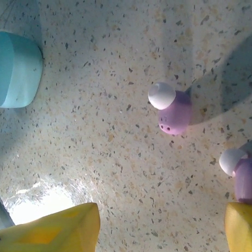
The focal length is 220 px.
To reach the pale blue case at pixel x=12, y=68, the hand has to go left.
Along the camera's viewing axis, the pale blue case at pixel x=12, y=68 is 15.3 centimeters out.
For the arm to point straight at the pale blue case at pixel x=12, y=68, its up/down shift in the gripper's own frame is 4.7 centimeters up.
